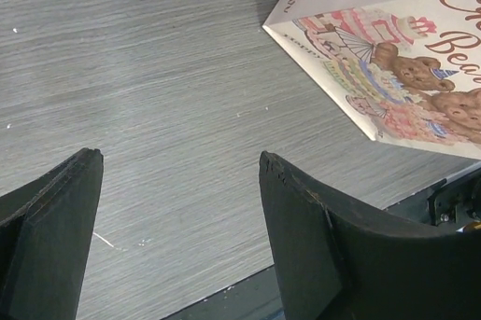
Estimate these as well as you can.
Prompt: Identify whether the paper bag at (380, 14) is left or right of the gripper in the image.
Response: Easy: right.

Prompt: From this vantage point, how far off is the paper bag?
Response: Approximately 25.0 cm.

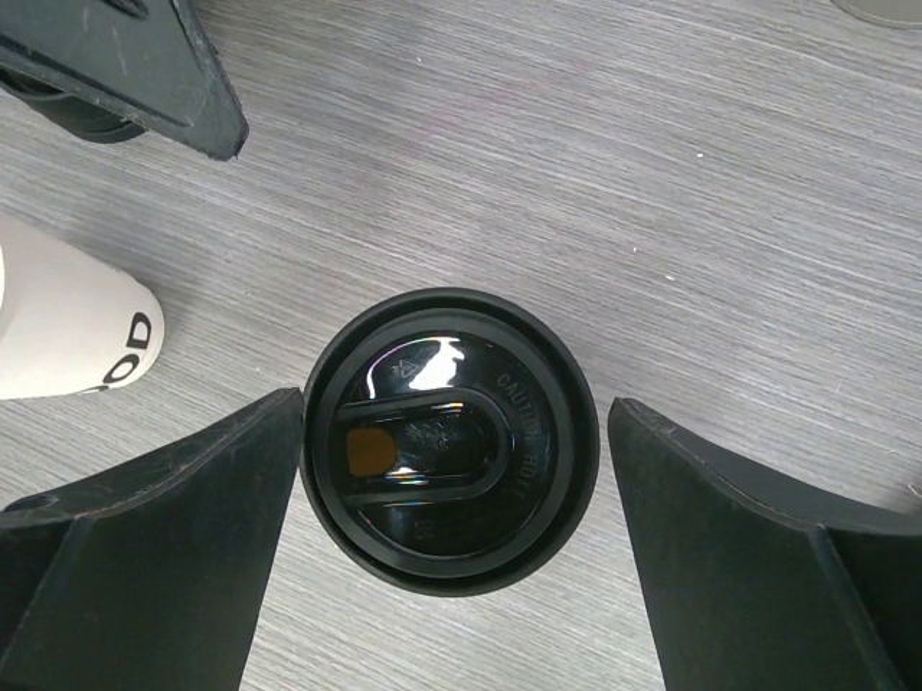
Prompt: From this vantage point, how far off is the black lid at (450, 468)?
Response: Approximately 14.9 cm.

